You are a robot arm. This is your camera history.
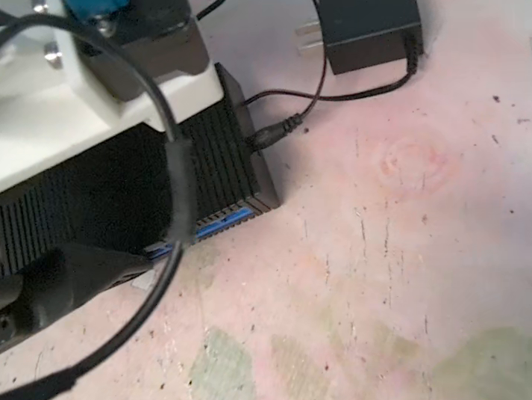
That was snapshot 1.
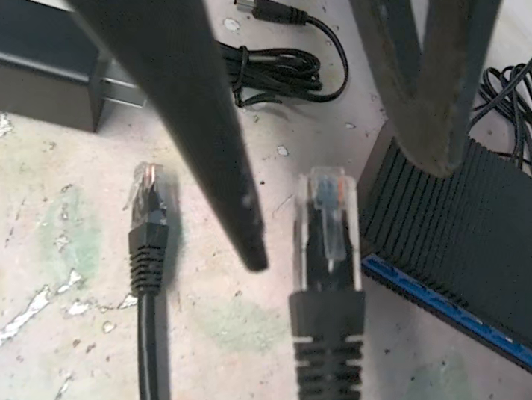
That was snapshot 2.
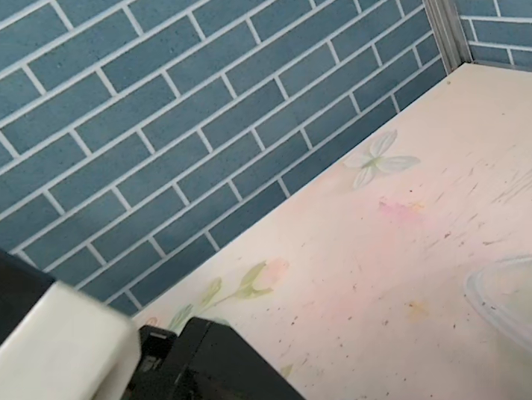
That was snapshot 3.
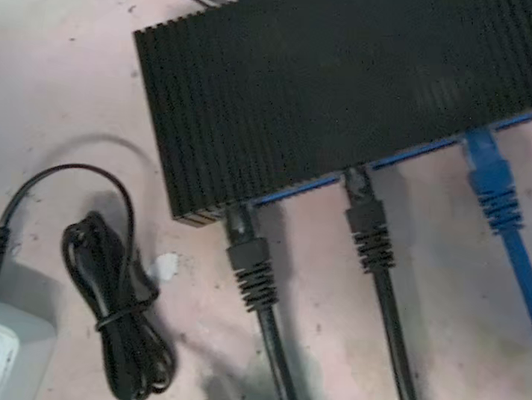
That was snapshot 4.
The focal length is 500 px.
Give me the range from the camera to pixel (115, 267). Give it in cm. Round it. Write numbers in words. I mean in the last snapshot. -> nineteen centimetres
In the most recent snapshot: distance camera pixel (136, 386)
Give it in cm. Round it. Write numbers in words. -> nineteen centimetres
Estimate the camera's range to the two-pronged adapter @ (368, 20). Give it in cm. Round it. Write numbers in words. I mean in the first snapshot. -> twenty-four centimetres
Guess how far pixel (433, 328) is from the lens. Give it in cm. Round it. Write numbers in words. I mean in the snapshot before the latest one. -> forty-one centimetres
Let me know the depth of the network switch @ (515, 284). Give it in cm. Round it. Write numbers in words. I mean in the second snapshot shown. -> nineteen centimetres
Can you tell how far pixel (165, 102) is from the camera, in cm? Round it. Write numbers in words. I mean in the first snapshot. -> fifteen centimetres
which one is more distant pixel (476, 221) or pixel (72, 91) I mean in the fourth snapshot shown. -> pixel (72, 91)
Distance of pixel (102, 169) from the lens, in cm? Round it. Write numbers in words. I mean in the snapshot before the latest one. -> sixty-six centimetres
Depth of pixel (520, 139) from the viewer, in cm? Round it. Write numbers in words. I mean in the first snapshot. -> twenty-two centimetres
